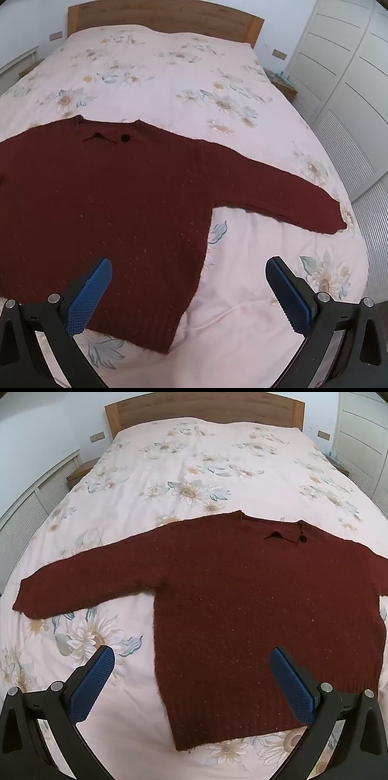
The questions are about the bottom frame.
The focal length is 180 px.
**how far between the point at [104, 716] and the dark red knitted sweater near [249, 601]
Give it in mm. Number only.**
307

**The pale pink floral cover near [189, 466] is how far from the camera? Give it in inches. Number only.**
24.6

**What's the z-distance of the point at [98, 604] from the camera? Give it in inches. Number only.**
12.4

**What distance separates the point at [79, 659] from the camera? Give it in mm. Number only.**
258

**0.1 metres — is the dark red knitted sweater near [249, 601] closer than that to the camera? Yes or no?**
no

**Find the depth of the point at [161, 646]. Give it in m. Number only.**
0.266

